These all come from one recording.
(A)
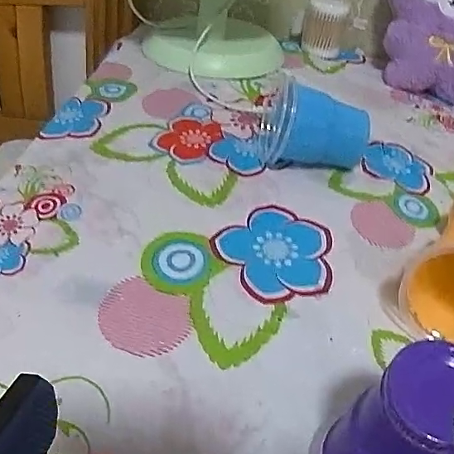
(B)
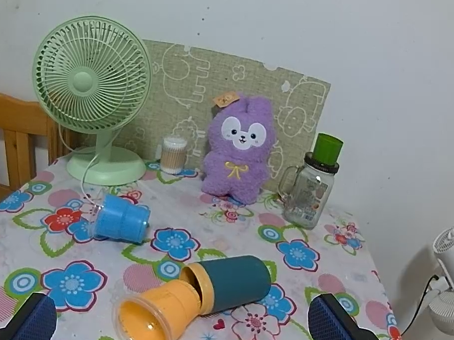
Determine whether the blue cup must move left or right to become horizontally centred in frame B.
right
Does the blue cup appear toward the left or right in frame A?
right
